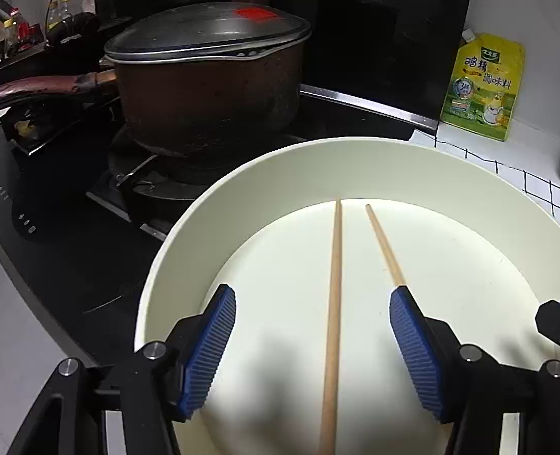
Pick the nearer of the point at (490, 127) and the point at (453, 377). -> The point at (453, 377)
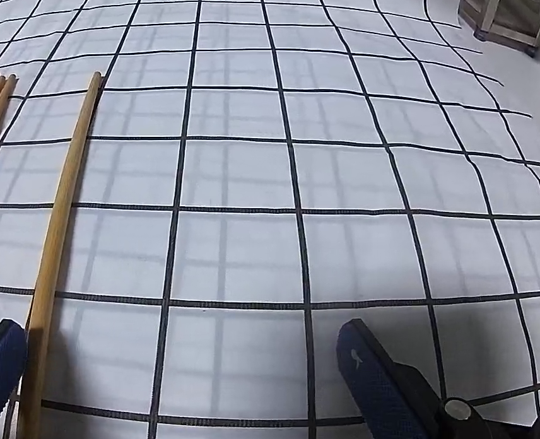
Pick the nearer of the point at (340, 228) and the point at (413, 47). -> The point at (340, 228)
